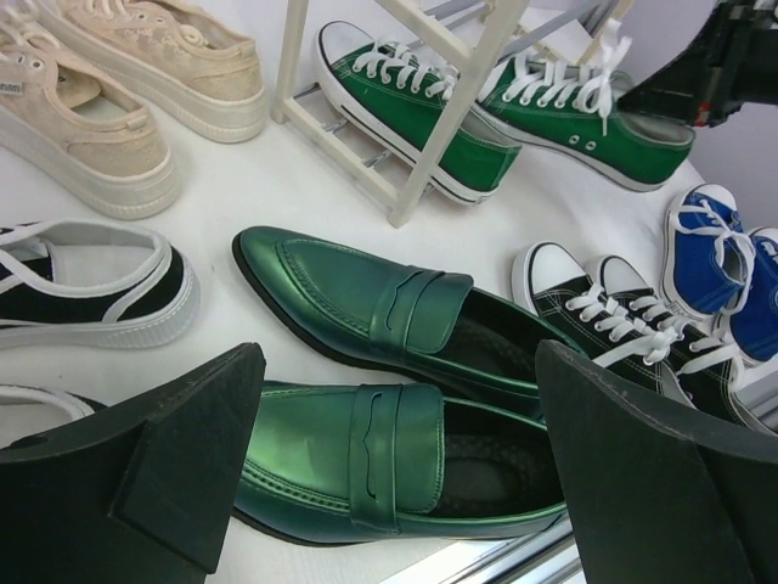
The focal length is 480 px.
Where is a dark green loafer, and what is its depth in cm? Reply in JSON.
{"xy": [368, 462], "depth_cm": 29.5}
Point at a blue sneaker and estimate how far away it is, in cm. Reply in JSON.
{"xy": [709, 252], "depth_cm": 54.4}
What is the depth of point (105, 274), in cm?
33.5
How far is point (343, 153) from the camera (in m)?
0.475
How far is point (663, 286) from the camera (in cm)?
57.1
